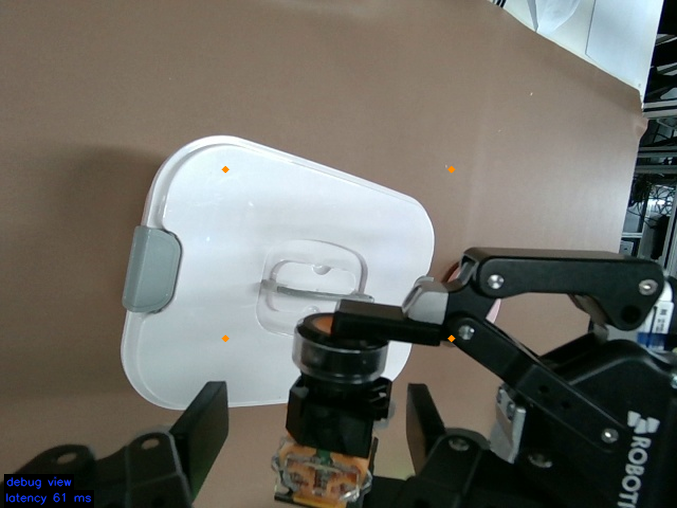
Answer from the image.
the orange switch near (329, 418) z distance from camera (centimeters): 22
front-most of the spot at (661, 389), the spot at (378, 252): spot at (661, 389)
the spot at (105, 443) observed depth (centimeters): 46
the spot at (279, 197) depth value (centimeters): 38
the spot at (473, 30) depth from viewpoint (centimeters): 70
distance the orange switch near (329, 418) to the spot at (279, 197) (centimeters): 22
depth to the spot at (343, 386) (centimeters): 22
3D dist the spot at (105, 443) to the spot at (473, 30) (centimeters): 81
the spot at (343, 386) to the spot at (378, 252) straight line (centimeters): 27
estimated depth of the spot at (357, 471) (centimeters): 22
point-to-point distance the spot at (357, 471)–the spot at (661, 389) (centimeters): 15
